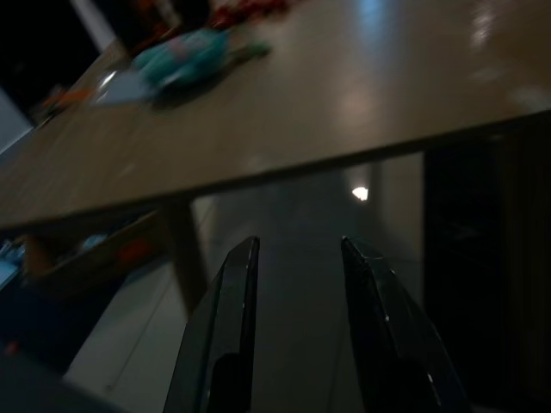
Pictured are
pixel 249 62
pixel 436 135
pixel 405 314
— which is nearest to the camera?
pixel 405 314

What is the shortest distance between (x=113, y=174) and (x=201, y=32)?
190 mm

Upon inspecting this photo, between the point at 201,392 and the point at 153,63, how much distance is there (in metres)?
0.372

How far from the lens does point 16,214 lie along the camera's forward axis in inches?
11.46

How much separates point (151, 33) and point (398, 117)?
0.425 m

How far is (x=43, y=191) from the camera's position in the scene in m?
0.307

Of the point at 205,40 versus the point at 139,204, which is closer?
the point at 139,204

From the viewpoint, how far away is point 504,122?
8.72 inches

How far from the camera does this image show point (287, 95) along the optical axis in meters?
0.314

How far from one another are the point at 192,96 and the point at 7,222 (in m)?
0.204

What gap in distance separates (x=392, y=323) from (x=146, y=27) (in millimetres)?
562

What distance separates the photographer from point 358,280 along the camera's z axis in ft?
0.297

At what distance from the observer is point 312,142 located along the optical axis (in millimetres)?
255

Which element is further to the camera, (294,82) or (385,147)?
(294,82)

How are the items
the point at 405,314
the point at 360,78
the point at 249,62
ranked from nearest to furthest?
the point at 405,314
the point at 360,78
the point at 249,62

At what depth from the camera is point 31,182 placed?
32.5cm

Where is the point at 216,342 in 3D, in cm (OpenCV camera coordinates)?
(-1.2, 2.7, 6.9)

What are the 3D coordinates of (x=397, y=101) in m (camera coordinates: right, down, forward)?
(0.090, -0.081, 0.264)

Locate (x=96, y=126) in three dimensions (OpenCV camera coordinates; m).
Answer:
(-0.199, -0.089, 0.376)

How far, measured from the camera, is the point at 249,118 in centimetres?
30.4

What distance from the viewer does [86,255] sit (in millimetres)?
1075

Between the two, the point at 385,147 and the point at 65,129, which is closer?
the point at 385,147

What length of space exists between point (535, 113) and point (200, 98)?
285 millimetres
